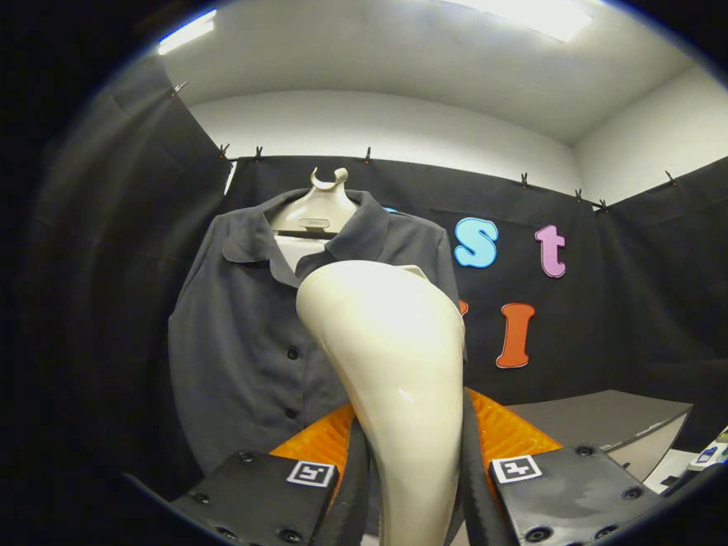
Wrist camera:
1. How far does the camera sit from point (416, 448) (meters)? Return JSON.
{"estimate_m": 0.083}
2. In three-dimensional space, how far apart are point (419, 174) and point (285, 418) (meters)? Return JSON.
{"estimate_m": 1.240}
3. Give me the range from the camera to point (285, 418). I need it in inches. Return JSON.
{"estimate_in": 11.9}
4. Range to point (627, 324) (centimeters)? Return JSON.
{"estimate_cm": 86.2}
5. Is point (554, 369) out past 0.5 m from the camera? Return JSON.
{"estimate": true}
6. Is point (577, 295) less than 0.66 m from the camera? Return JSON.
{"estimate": false}
